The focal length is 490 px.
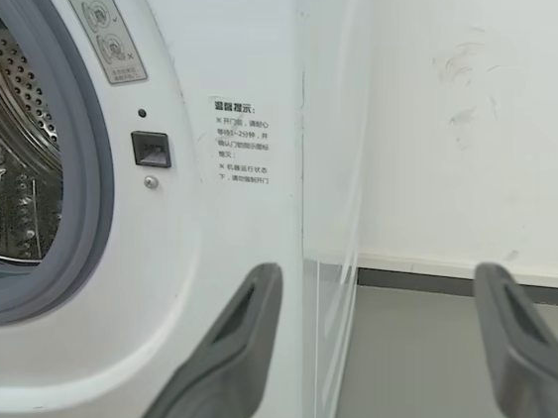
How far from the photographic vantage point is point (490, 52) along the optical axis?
779 millimetres

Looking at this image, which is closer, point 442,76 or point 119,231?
point 119,231

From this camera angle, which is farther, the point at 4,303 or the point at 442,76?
the point at 442,76

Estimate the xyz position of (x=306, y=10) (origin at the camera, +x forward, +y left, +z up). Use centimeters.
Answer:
(26.1, -1.5, 10.2)

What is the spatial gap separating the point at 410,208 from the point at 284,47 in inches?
28.23

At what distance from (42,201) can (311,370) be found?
1.756 ft

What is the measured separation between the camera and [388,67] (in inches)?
33.10

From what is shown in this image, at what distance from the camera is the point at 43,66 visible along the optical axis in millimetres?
321

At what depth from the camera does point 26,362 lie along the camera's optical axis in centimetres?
45.1

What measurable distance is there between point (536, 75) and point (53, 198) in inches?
30.40

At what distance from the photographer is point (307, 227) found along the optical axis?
32.4 centimetres

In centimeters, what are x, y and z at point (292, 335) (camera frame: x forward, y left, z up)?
(34.0, -0.9, -8.8)

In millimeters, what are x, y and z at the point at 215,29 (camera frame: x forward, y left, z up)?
(267, 31, 91)

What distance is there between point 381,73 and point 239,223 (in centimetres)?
62.1

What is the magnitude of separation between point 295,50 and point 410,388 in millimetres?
639

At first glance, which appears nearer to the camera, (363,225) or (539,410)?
(539,410)

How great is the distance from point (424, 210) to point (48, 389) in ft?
2.26

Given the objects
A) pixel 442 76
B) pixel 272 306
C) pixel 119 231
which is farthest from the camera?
pixel 442 76

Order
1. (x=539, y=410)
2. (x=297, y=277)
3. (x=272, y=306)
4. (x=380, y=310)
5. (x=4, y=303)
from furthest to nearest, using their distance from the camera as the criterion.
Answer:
(x=380, y=310) > (x=4, y=303) > (x=297, y=277) > (x=272, y=306) > (x=539, y=410)

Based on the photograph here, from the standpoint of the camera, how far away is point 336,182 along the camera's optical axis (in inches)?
17.60

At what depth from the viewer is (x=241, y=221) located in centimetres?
31.1

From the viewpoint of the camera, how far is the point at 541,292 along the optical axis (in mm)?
902

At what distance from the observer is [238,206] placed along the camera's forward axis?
30.7 centimetres
